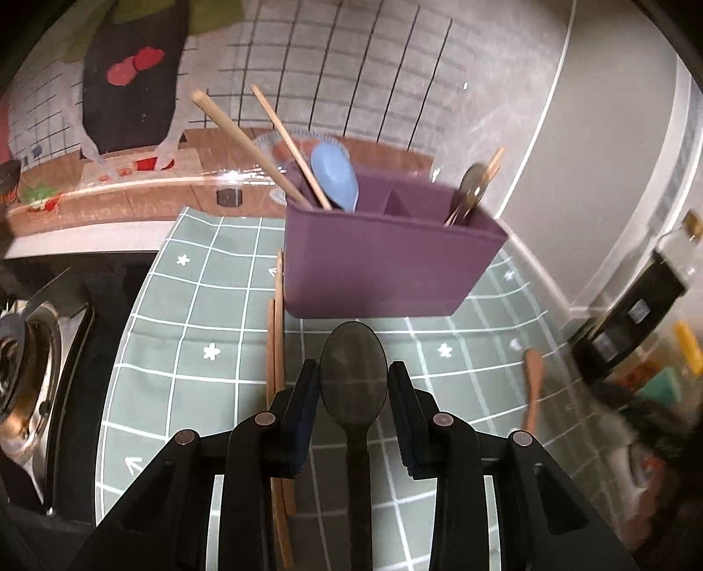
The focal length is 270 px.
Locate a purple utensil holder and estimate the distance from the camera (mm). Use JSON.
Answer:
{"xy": [386, 259], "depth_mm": 194}

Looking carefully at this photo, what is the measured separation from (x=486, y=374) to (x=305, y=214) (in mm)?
210

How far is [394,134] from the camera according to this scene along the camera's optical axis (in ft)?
0.904

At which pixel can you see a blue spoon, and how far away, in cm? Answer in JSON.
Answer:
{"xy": [335, 176], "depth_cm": 20.0}

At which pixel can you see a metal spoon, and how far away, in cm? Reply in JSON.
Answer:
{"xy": [473, 188], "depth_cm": 23.0}

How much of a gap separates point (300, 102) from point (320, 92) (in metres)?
0.025

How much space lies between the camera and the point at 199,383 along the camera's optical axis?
0.164 meters

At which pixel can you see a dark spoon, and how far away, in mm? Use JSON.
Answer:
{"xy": [353, 373], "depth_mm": 116}

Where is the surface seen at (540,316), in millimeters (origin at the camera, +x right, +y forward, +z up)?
(234, 278, -25)

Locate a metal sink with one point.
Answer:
(26, 373)

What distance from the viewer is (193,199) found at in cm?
27.5

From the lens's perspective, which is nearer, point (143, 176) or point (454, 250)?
point (454, 250)

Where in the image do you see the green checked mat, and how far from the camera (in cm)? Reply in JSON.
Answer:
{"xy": [190, 334], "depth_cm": 18.8}

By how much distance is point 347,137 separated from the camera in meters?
0.272

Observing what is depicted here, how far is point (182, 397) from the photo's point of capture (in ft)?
0.498

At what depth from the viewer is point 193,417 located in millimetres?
146

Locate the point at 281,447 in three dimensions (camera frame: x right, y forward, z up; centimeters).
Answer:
(-2.1, 6.8, -4.4)

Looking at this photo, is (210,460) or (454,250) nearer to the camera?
(210,460)

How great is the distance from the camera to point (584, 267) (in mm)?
232

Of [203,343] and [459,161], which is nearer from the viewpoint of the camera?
[203,343]

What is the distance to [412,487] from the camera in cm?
14.6

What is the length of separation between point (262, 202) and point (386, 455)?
293 millimetres
